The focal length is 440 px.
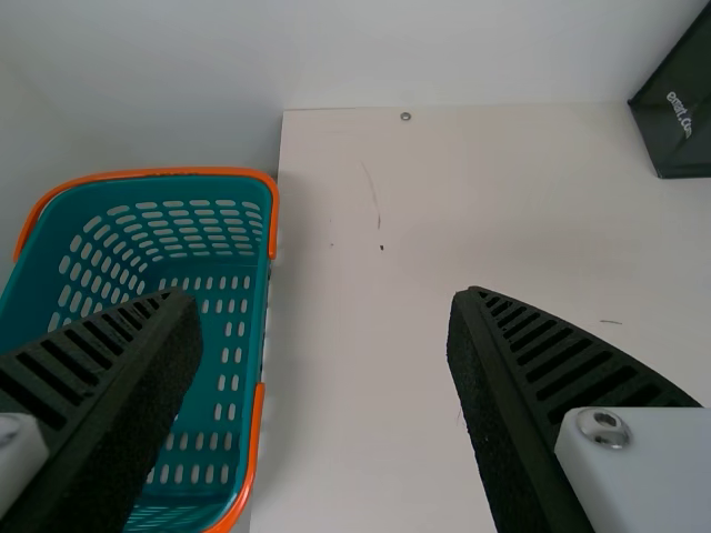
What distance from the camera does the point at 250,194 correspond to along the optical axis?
52.9cm

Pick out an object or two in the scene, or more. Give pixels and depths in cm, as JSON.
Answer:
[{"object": "teal basket", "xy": [222, 290], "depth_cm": 65.0}]

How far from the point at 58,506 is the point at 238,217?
1.753 feet

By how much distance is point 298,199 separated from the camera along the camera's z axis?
54.2 centimetres

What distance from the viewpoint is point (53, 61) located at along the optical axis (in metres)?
0.54

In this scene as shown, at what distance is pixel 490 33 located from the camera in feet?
1.68

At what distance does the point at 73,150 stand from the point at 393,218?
0.50 meters

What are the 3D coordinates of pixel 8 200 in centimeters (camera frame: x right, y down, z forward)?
(-44.6, -7.6, 55.1)

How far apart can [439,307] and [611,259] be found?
209 millimetres

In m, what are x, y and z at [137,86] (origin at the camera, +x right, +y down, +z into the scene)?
(-0.293, -0.233, 0.576)

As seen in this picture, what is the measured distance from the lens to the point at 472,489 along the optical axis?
391 mm

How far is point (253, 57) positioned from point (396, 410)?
450 mm

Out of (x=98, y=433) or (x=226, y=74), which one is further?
(x=226, y=74)

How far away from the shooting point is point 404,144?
575 mm

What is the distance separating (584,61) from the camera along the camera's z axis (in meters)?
0.54

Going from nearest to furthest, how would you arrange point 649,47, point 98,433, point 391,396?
point 98,433 < point 391,396 < point 649,47

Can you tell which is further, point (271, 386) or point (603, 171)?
point (603, 171)

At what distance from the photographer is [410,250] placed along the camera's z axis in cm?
50.5
